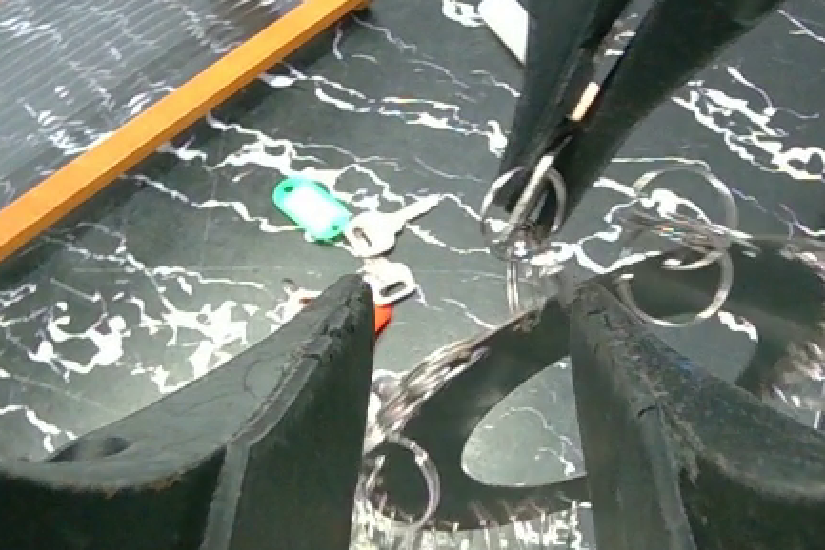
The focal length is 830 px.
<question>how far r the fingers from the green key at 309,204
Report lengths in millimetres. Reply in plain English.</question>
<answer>Measured at the fingertips, my distance to the green key at 309,204 is 296 millimetres.</answer>
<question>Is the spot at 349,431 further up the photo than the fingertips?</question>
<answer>No.</answer>
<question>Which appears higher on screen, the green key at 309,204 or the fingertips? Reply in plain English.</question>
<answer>The green key at 309,204 is higher in the photo.</answer>
